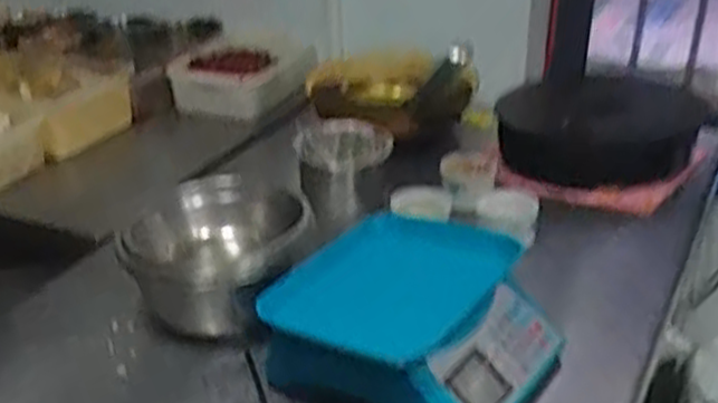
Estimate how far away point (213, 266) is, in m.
1.010
